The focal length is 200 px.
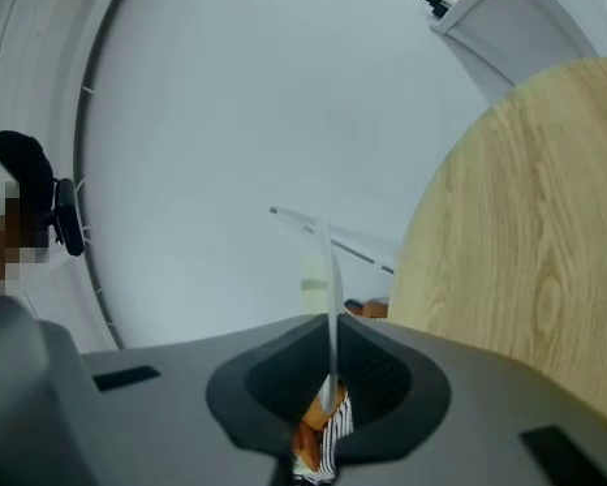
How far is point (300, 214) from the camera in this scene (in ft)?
2.785

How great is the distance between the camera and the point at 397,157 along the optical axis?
0.662 m

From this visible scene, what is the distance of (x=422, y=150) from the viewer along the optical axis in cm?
62.8

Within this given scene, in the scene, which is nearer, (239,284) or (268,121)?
(268,121)

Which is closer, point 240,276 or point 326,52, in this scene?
point 326,52

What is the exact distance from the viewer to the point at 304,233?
88.6 centimetres

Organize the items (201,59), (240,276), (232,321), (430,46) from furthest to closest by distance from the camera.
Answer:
(232,321), (240,276), (201,59), (430,46)

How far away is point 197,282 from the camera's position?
1.155 m

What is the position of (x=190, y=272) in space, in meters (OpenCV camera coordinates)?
(-0.664, 0.183, 1.131)

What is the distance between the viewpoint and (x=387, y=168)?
0.693 m

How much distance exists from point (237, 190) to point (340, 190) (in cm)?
45.0

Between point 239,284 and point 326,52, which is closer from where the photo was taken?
point 326,52

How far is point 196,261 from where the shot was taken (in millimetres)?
1081

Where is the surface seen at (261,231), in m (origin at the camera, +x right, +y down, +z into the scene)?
(-0.196, -0.052, 0.920)

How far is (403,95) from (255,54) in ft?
1.984

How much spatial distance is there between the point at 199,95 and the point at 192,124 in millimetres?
129

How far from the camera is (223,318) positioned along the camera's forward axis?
1263mm

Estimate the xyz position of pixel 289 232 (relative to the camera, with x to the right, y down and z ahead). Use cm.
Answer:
(-6.2, -4.6, 89.6)

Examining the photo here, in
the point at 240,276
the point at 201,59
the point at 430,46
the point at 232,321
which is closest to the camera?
the point at 430,46

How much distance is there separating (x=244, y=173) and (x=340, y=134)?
1.421ft

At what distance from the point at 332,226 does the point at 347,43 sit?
0.742 m

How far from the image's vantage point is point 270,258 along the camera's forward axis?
38.47 inches

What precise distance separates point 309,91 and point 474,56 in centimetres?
68.4
